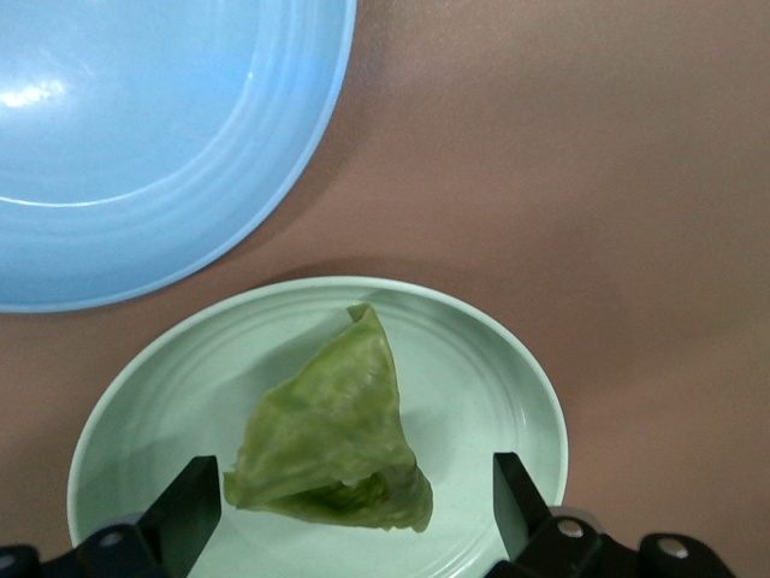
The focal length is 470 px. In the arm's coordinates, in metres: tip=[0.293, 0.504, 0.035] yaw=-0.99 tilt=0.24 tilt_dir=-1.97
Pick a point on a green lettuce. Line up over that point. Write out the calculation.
Green lettuce: pixel (331, 440)
Going straight down, the gripper lands at: (357, 460)
Error right in the image ≈ -0.008 m
Error up in the image ≈ 0.020 m
Image right, in the arm's axes = (cos(yaw), sin(yaw)) = (cos(-0.99), sin(-0.99)) = (0.549, -0.836)
Image up, in the arm's axes = (-sin(yaw), cos(yaw)) = (0.836, 0.549)
Move = error right × image right + error up × image up = -0.008 × (0.549, -0.836) + 0.020 × (0.836, 0.549) = (0.012, 0.018) m
Target = tip + move = (0.293, 0.504) + (0.012, 0.018) = (0.305, 0.522) m
Distance to move = √(0.012² + 0.018²) = 0.022 m
Lined up before the move (within 0.02 m)? 0.022 ≥ 0.02, so no
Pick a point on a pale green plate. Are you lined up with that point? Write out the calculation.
Pale green plate: pixel (481, 375)
Going straight down, the gripper lands at: (357, 460)
Error right in the image ≈ 0.055 m
Error up in the image ≈ 0.014 m
Image right, in the arm's axes = (cos(yaw), sin(yaw)) = (cos(-0.99), sin(-0.99)) = (0.549, -0.836)
Image up, in the arm's axes = (-sin(yaw), cos(yaw)) = (0.836, 0.549)
Move = error right × image right + error up × image up = 0.055 × (0.549, -0.836) + 0.014 × (0.836, 0.549) = (0.042, -0.038) m
Target = tip + move = (0.293, 0.504) + (0.042, -0.038) = (0.335, 0.466) m
Distance to move = √(0.042² + (-0.038)²) = 0.057 m
Lined up (within 0.02 m)? 0.057 ≥ 0.02, so no
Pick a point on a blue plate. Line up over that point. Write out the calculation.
Blue plate: pixel (146, 145)
Going straight down, the gripper lands at: (357, 460)
Error right in the image ≈ -0.064 m
Error up in the image ≈ 0.107 m
Image right, in the arm's axes = (cos(yaw), sin(yaw)) = (cos(-0.99), sin(-0.99)) = (0.549, -0.836)
Image up, in the arm's axes = (-sin(yaw), cos(yaw)) = (0.836, 0.549)
Move = error right × image right + error up × image up = -0.064 × (0.549, -0.836) + 0.107 × (0.836, 0.549) = (0.054, 0.112) m
Target = tip + move = (0.293, 0.504) + (0.054, 0.112) = (0.347, 0.616) m
Distance to move = √(0.054² + 0.112²) = 0.124 m
Lined up before the move (within 0.02 m)? 0.124 ≥ 0.02, so no
